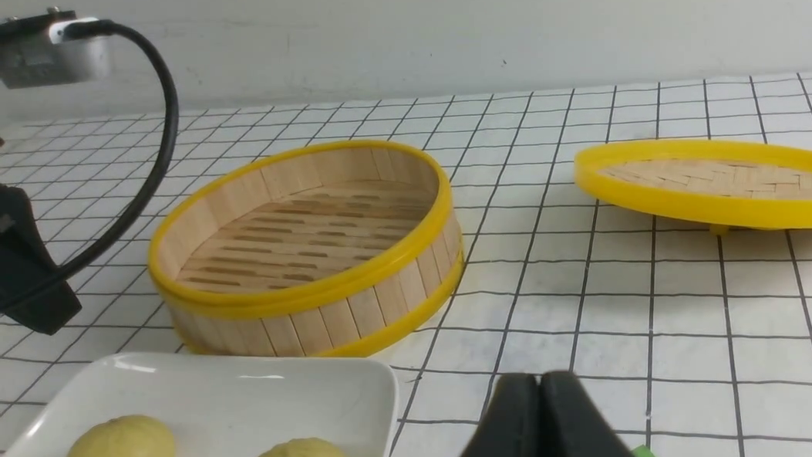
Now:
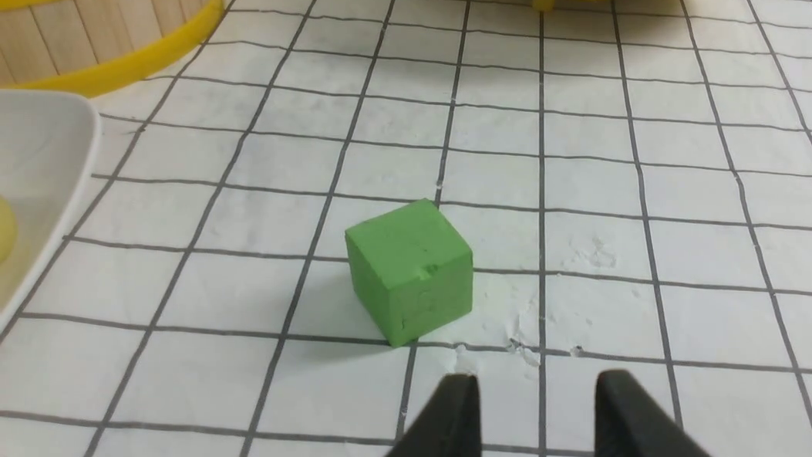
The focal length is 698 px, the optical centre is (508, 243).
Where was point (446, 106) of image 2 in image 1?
[645, 336]
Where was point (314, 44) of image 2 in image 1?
[534, 287]
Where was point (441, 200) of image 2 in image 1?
[651, 430]
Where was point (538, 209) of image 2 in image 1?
[737, 437]
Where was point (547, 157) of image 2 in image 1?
[740, 383]
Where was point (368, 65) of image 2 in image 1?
[578, 302]
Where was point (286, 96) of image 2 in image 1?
[519, 338]
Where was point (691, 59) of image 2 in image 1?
out of view
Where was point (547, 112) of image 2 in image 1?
[735, 336]
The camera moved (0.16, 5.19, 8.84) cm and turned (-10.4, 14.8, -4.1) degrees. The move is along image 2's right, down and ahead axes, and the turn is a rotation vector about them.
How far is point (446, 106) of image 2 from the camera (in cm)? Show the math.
Match in image 1: (645, 336)
Lens distortion: small
Corrected for the turn = (645, 336) rotated by (10.4, -14.8, 4.1) degrees = (460, 211)
Shift in y = 211 - 106 = 105 px
Pixels from centre = 211 - 243 = -32 px
Depth = (focal length * move down - pixels from centre * move ahead) / shift = (698 * 5.19 - (-32) * 8.84) / 105 = (3622.62 - (-282.88)) / 105 = 3905.5 / 105 = 37.2 cm
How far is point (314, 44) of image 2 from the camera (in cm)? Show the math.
Match in image 1: (534, 287)
Lens distortion: small
Corrected for the turn = (534, 287) rotated by (10.4, -14.8, 4.1) degrees = (352, 154)
Shift in y = 154 - 44 = 110 px
Pixels from centre = 154 - 243 = -89 px
Depth = (focal length * move down - pixels from centre * move ahead) / shift = (698 * 5.19 - (-89) * 8.84) / 110 = (3622.62 - (-786.76)) / 110 = 4409.38 / 110 = 40.1 cm
